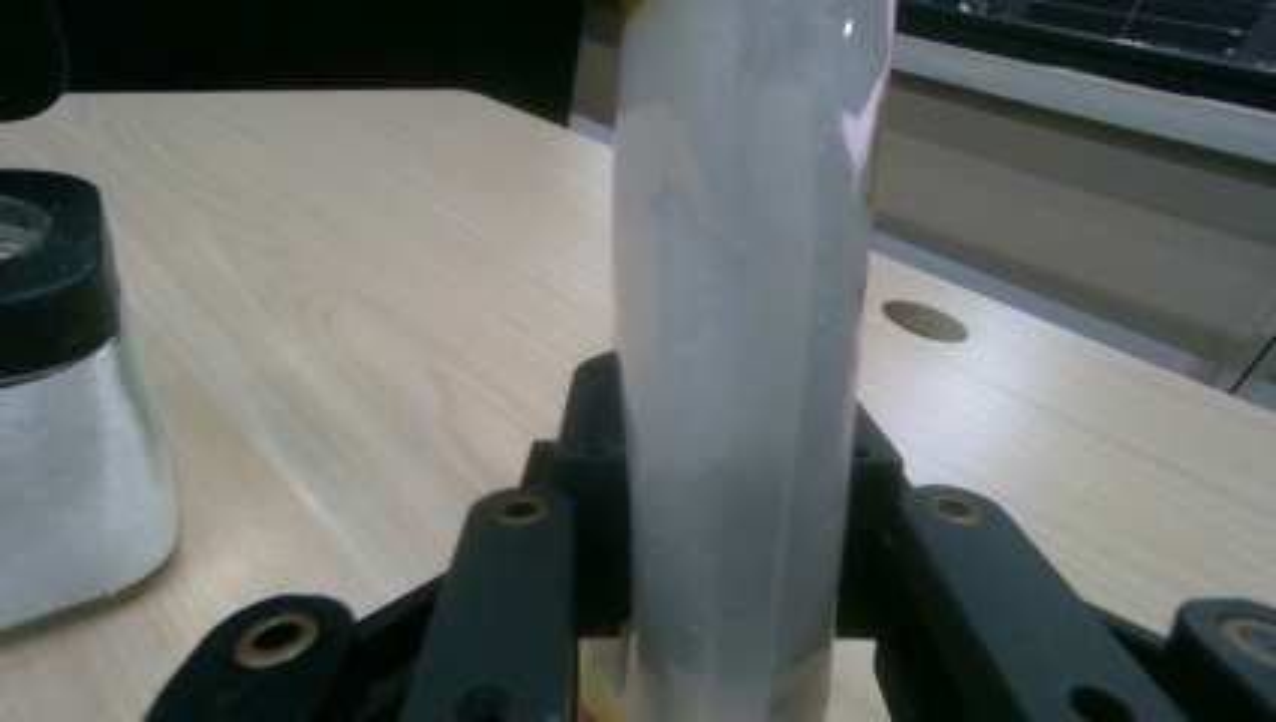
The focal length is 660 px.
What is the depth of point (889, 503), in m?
0.076
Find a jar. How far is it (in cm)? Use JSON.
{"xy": [58, 419], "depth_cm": 12.6}
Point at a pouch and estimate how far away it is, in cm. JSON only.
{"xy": [744, 302], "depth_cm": 6.1}
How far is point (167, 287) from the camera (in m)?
0.280
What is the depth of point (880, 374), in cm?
31.9
